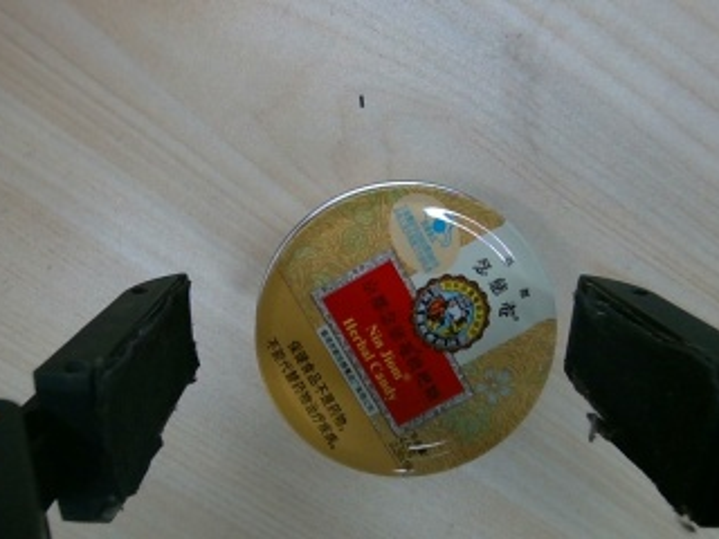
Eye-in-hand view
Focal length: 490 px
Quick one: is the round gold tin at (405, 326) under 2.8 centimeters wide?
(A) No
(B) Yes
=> (A)
